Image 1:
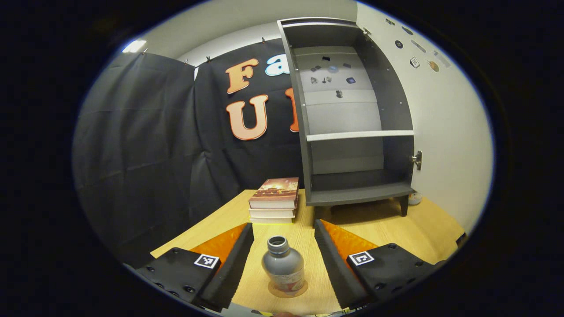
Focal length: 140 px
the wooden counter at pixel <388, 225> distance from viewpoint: 31.7 cm
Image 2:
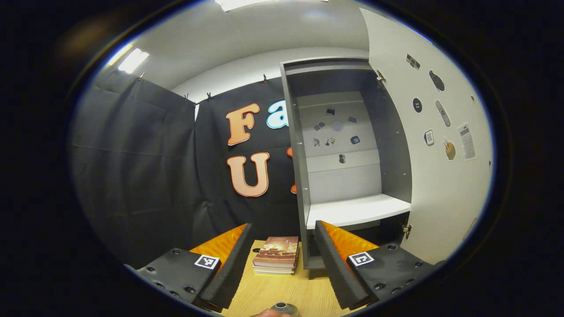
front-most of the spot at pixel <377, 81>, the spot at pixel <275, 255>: The spot at pixel <377, 81>
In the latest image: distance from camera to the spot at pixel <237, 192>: 87.1 cm
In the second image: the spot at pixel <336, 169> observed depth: 58.9 cm
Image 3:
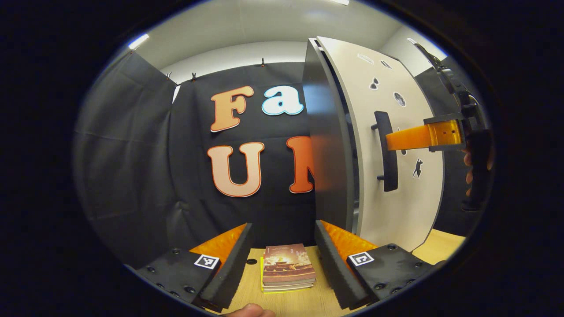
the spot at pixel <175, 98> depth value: 69.3 cm
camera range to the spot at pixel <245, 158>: 66.7 cm
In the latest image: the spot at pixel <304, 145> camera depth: 65.4 cm
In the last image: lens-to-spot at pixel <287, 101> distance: 69.8 cm
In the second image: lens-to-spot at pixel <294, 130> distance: 38.6 cm
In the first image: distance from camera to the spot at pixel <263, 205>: 49.1 cm
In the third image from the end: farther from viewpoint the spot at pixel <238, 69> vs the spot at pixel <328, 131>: The spot at pixel <238, 69>
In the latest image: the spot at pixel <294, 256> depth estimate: 42.6 cm
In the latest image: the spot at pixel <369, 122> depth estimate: 21.9 cm
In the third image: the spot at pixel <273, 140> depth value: 66.8 cm
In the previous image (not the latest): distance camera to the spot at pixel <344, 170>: 58.0 cm
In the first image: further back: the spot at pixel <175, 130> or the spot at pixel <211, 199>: The spot at pixel <211, 199>
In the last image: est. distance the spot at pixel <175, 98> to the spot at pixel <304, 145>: 96.5 cm
